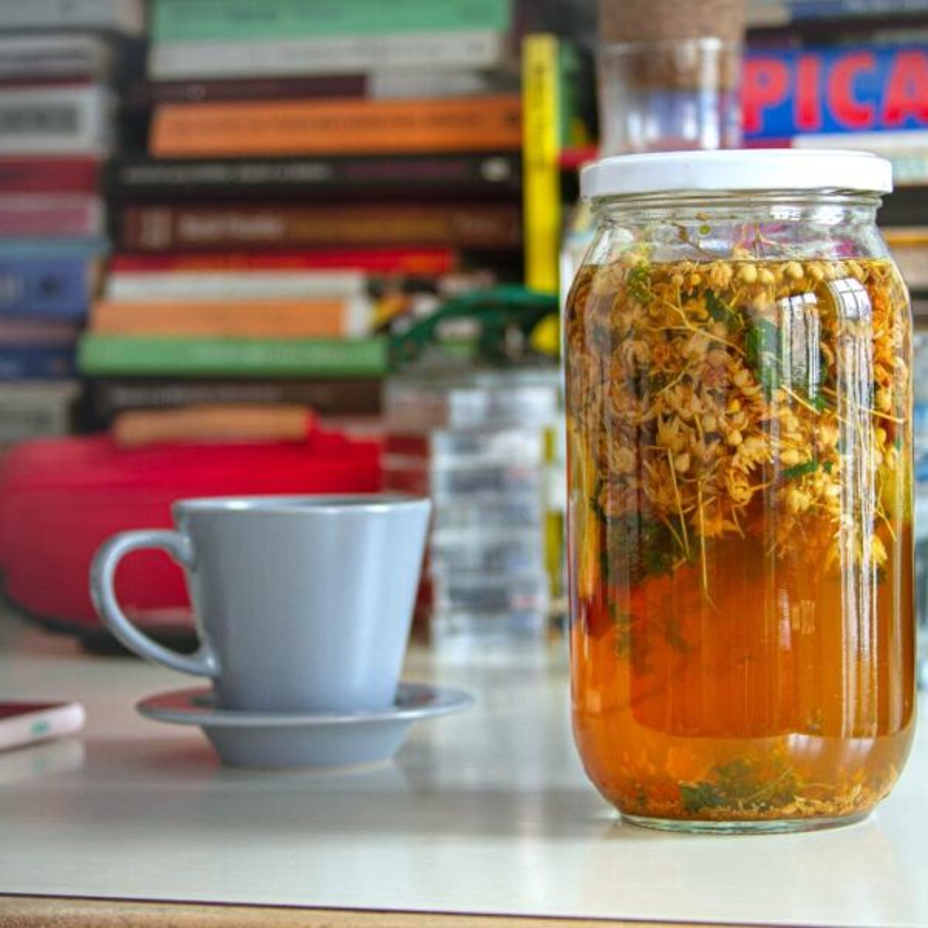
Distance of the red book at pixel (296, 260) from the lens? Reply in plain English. I'd estimate 149 centimeters.
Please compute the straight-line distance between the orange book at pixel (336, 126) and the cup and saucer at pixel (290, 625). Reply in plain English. Around 55 centimeters.
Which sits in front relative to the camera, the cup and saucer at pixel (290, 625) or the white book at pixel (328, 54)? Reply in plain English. the cup and saucer
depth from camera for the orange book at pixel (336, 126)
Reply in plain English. That's 147 centimeters.
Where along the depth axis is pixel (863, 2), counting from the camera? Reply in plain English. Roughly 138 centimeters from the viewpoint.
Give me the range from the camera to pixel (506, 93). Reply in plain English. The depth is 146 centimeters.
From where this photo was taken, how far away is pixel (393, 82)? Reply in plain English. It's about 147 centimeters away.
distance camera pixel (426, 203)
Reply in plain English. Its depth is about 147 centimeters.
